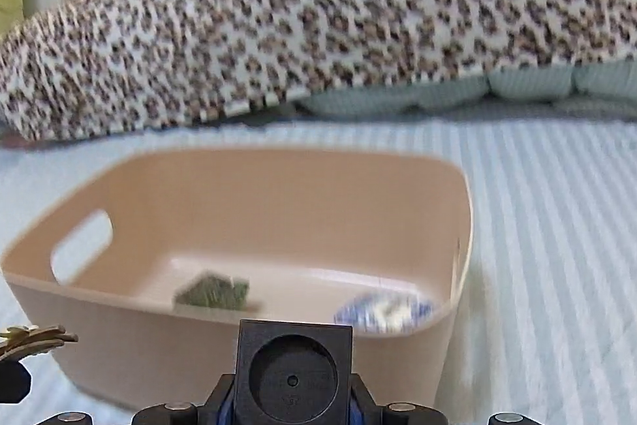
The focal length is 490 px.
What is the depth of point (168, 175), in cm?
42.7
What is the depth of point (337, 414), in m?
0.113
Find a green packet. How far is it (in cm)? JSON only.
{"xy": [213, 291], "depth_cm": 38.7}
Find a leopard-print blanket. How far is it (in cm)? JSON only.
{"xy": [360, 6], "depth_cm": 60.9}
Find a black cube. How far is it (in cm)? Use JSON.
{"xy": [293, 378], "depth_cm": 12.0}
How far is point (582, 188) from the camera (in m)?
0.476
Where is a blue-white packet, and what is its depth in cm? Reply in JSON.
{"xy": [386, 311], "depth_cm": 33.9}
